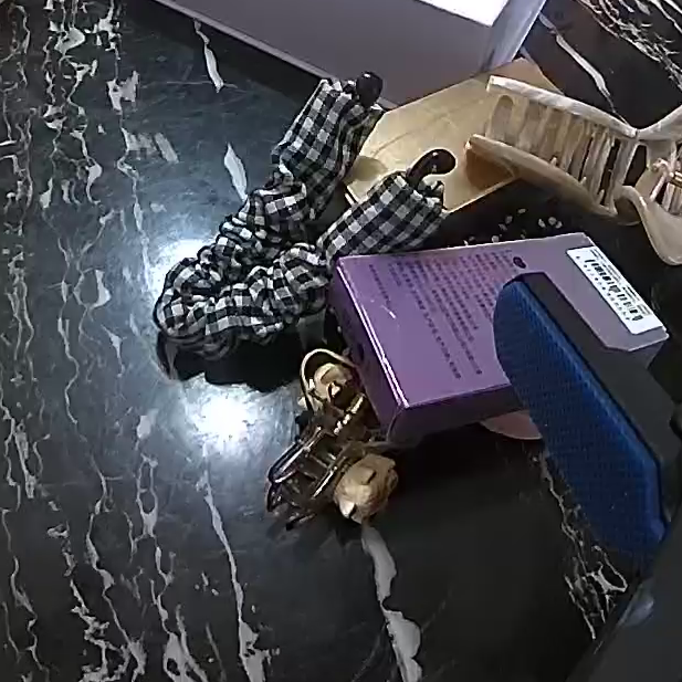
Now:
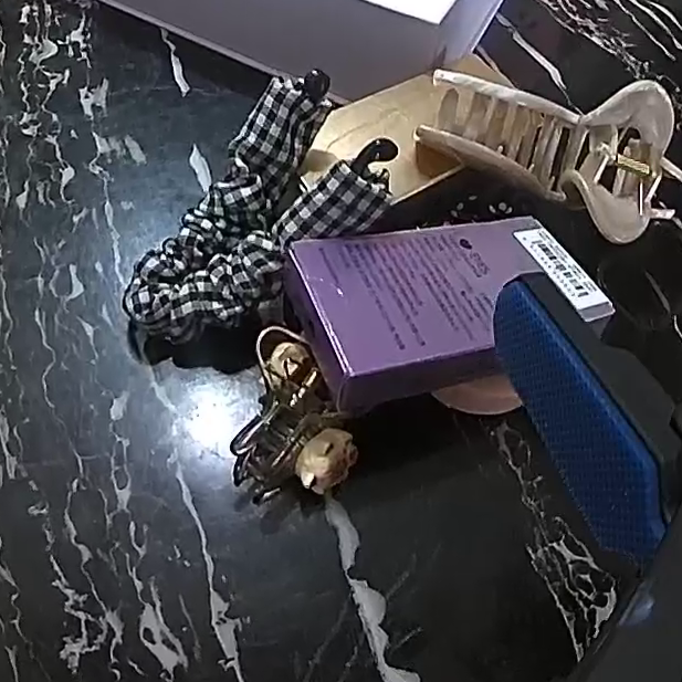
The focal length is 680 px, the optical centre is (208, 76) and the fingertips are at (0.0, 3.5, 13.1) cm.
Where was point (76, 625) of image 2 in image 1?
[96, 653]
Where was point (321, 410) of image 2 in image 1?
[366, 438]
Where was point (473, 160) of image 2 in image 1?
[526, 172]
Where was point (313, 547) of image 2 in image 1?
[348, 578]
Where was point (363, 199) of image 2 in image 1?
[417, 214]
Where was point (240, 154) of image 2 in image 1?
[284, 160]
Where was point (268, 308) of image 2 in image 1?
[307, 325]
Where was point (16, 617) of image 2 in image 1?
[31, 644]
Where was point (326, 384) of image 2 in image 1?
[374, 411]
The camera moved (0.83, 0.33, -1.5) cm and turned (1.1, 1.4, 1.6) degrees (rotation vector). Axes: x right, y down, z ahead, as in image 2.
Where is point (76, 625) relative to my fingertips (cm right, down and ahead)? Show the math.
Match in image 1: (96, 653)
Lens distortion: too large to triangulate
Estimated depth: about 14.1 cm
Right of the camera: about -3.7 cm
Down from the camera: about 15.3 cm
Offset = (right, down, depth) - fingertips = (-3.7, 15.3, 14.1) - (0.0, 3.5, 13.1) = (-3.7, 11.8, 1.0) cm
If I closed now, would that point be between the fingertips? no
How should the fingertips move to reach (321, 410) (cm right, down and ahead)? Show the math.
Match in image 1: (366, 438)
Lens distortion: too large to triangulate
Estimated depth: about 16.8 cm
Right of the camera: about 3.1 cm
Down from the camera: about 9.1 cm
Offset = (right, down, depth) - fingertips = (3.1, 9.1, 16.8) - (0.0, 3.5, 13.1) = (3.1, 5.6, 3.7) cm
If I closed now, would that point be between the fingertips? no
